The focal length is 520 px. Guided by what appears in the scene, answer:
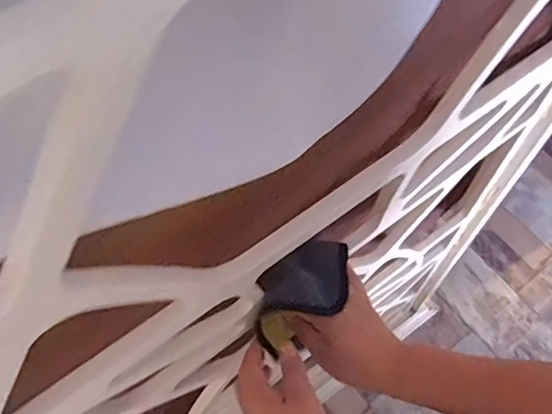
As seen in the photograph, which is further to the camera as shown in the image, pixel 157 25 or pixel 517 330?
pixel 517 330

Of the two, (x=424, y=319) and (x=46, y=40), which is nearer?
(x=46, y=40)

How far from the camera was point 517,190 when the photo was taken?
155.7 cm

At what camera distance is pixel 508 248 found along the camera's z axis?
147.8 centimetres

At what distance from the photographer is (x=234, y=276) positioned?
0.427 metres

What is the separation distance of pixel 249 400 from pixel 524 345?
3.804 feet

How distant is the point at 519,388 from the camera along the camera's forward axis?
42.5 cm

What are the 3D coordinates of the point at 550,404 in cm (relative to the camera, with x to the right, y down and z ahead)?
(21.3, 15.4, 40.7)

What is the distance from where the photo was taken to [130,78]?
188mm

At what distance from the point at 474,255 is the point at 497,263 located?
67 mm

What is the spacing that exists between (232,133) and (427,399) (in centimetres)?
30.8

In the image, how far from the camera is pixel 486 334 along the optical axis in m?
1.385

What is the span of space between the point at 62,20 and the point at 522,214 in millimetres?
1572

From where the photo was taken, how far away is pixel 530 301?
142.9 centimetres

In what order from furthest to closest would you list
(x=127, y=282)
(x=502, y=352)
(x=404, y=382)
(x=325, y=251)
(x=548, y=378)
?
(x=502, y=352), (x=325, y=251), (x=404, y=382), (x=548, y=378), (x=127, y=282)

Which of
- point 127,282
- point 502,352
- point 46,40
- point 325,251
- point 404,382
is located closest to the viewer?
point 46,40

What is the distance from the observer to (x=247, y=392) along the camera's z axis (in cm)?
45.0

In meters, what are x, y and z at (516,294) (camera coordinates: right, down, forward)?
(0.657, 0.239, 1.432)

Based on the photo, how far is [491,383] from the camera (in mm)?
437

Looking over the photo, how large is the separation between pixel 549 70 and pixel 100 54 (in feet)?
1.685

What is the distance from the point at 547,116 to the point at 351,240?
32.3cm

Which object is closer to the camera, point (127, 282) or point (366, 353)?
point (127, 282)

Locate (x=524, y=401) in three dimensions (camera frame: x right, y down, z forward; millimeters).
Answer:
(199, 156, 420)
